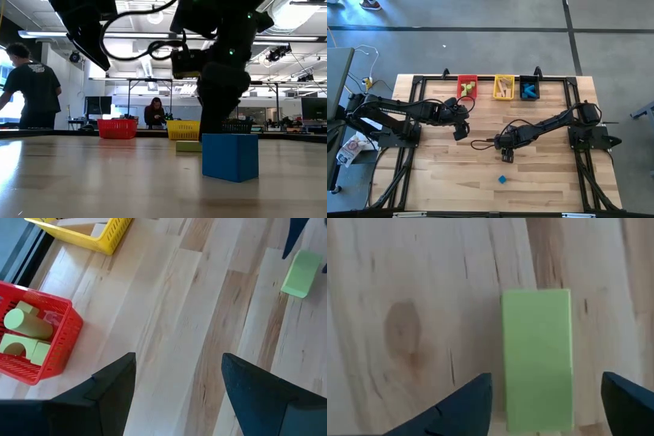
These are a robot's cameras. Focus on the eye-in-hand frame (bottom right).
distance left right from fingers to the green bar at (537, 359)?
left: 0.5cm
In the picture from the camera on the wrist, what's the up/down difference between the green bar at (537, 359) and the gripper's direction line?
up: 0.9cm
